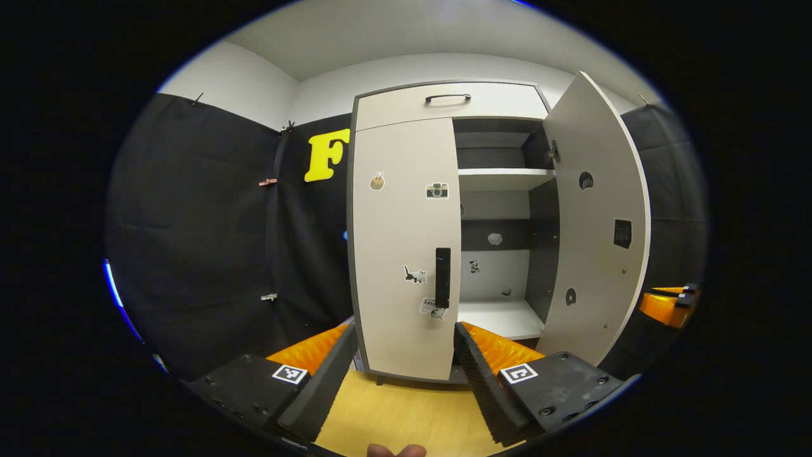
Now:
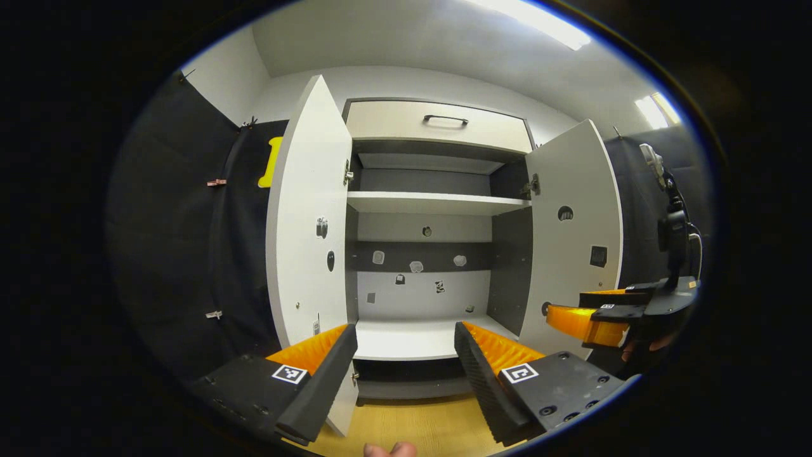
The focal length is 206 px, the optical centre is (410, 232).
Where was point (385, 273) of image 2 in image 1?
hidden
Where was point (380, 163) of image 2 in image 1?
hidden
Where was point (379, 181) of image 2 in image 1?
hidden
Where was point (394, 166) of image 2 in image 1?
hidden
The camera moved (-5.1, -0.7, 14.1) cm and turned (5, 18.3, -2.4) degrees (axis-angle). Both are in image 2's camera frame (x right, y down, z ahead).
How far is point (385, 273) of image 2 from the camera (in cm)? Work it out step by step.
Match in image 1: hidden, so can't triangulate
Depth by eye: about 72.2 cm
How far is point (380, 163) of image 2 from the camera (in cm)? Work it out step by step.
Match in image 1: hidden, so can't triangulate
Depth by eye: about 64.3 cm
